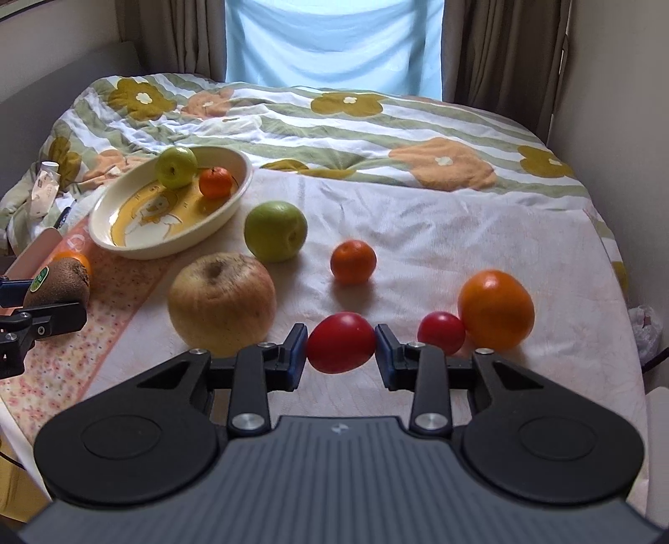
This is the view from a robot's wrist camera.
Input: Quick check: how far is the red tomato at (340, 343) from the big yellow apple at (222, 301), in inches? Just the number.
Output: 3.2
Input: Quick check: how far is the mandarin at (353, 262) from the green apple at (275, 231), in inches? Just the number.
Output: 2.6
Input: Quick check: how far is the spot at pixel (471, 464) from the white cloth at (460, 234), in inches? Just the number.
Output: 11.0
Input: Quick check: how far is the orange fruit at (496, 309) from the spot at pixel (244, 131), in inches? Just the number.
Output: 36.9
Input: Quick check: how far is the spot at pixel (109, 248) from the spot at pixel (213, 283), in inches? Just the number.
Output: 5.9
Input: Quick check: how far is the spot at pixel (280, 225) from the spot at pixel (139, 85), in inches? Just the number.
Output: 52.3
